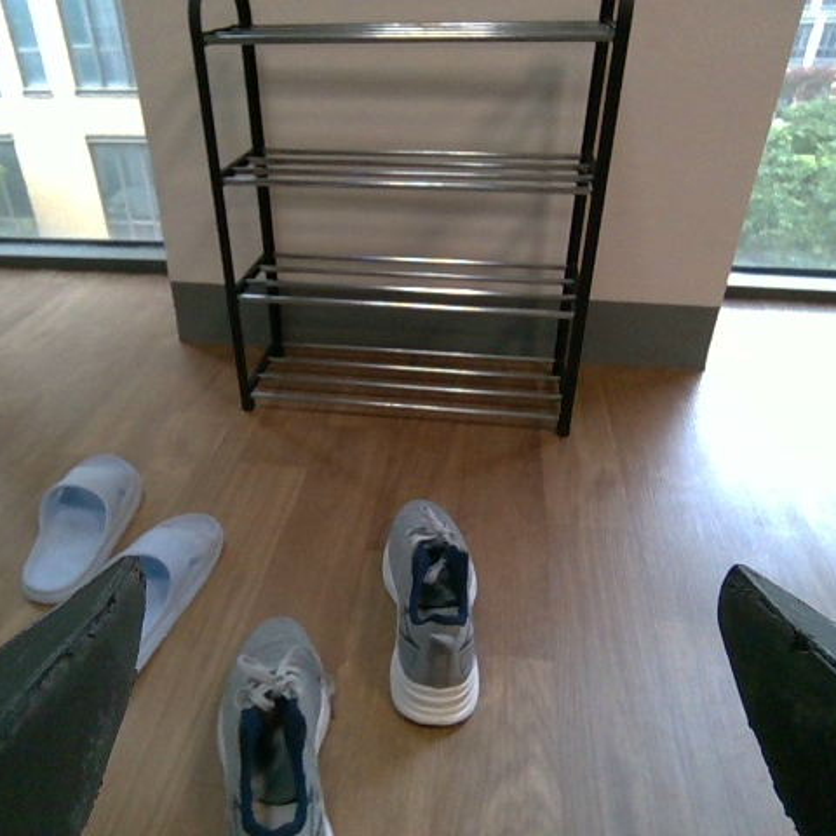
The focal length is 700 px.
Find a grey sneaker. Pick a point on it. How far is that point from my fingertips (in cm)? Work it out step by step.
Where the fingertips would meet: at (431, 582), depth ≈ 10.0 cm
Grey sneaker: at (429, 566), depth ≈ 63.2 cm
Ahead = object depth - fingertip depth = 63.2 - 10.0 = 53.2 cm
Right of the fingertips ≈ 4.0 cm
Down from the fingertips ≈ 10.5 cm
Total distance = √(ahead² + right² + down²) = √(53.2² + 4.0² + 10.5²) = 54.4 cm
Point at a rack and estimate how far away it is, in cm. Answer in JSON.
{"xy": [521, 387], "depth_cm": 117.7}
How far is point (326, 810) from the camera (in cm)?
60.3
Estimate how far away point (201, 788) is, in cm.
61.4
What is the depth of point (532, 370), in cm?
122.3
